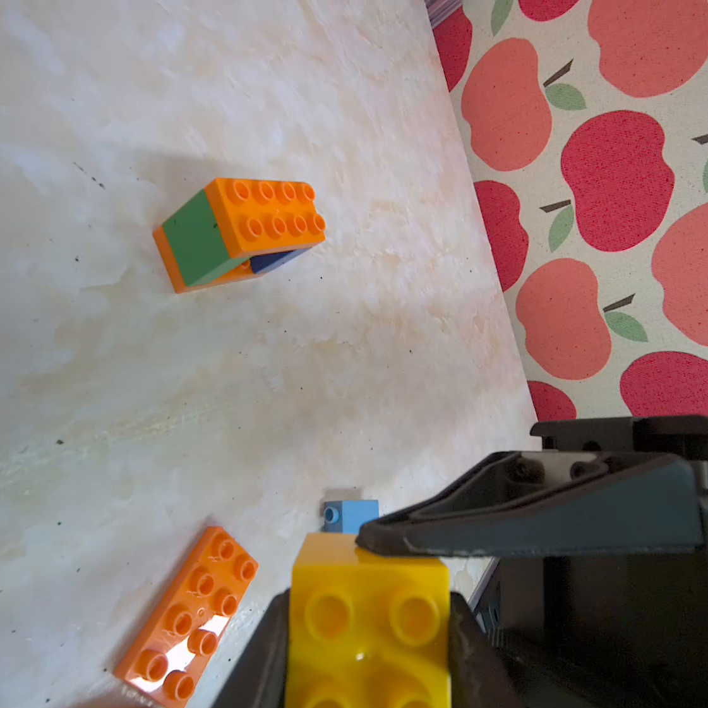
- If you cropped inward from the right edge of this photo, which would be cut off first, the yellow brick near 367,677 or the green lego brick near 194,238?
[A] the yellow brick
[B] the green lego brick
- [A] the yellow brick
- If the photo were flipped upside down, which of the green lego brick near 194,238 or the yellow brick near 367,677 would end up nearer the top edge?
[A] the yellow brick
[B] the green lego brick
- [A] the yellow brick
- If the green lego brick near 194,238 tows the yellow brick near 367,677 behind it, which way is the pair heading in the image, left or right?
[A] right
[B] left
- [B] left
- If a sonar at the camera pinged, whose echo would come back first, the green lego brick near 194,238 or the yellow brick near 367,677?
[A] the green lego brick
[B] the yellow brick
- [B] the yellow brick
